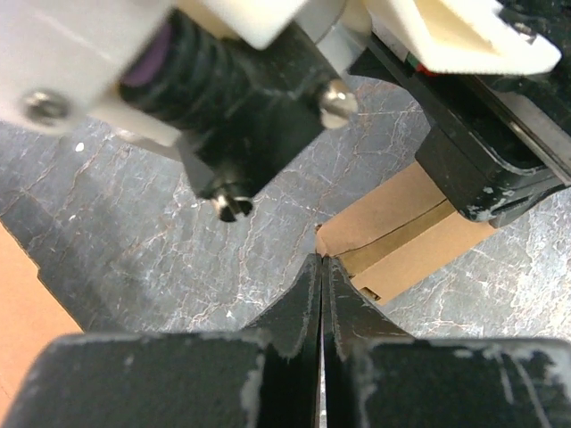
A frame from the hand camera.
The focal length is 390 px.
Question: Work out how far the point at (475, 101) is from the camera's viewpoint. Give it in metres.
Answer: 0.075 m

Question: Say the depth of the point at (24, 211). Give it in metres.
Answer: 0.318 m

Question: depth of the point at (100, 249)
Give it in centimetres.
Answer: 29.2 cm

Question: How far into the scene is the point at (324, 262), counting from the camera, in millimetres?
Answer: 132 mm

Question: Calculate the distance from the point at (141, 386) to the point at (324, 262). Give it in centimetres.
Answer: 10.3 cm

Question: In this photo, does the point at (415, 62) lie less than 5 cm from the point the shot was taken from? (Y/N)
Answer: N

